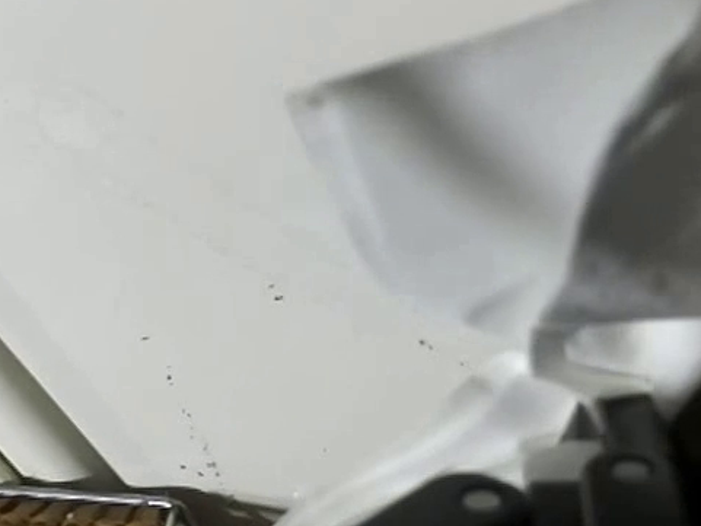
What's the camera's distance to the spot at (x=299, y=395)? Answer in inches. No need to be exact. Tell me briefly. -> I'd estimate 13 inches.
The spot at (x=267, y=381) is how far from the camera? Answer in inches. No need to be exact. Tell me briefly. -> Close to 13 inches.
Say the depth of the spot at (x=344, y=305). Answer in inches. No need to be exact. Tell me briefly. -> Roughly 12 inches.
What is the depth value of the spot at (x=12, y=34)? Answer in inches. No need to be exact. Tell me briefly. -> Depth: 11 inches.
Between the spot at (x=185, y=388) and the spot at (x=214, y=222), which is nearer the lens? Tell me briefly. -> The spot at (x=214, y=222) is in front.
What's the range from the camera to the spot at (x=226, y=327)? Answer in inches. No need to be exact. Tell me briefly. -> The depth is 13 inches.
